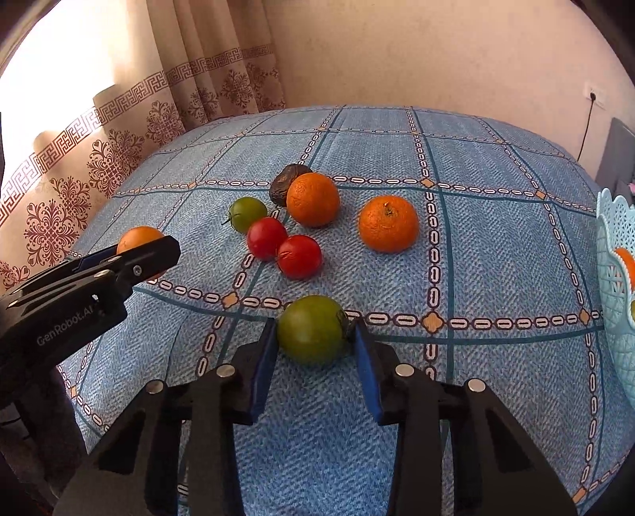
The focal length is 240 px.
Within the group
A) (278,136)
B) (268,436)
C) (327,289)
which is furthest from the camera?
(278,136)

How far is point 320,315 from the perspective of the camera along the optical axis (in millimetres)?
107

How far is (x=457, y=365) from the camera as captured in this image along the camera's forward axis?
10.3cm

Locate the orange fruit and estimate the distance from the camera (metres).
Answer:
[139,237], 0.124 metres

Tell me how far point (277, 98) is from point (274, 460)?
1.164 metres

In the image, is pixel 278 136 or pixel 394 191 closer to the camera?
pixel 394 191

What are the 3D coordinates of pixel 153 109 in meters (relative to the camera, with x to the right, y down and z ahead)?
(-0.381, -0.361, 0.397)

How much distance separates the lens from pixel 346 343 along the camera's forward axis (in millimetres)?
114

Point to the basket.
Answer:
(614,222)

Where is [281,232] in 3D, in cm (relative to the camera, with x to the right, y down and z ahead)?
(-2.2, -1.9, 15.9)

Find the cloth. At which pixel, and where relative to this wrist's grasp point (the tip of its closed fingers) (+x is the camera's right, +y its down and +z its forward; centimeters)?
[495,278], offset (11.7, -2.6, -0.1)

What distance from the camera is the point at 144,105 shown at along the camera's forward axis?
1.254 ft

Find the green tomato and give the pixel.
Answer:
(312, 328)

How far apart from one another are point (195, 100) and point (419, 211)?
2.093 ft

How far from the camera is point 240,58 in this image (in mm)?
530

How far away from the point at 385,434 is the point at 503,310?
0.099 meters

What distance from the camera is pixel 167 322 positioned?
147mm

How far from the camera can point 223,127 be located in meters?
0.397

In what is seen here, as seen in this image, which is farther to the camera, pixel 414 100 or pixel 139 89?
pixel 414 100

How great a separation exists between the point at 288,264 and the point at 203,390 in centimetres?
9.2

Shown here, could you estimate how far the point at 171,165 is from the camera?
1.022ft
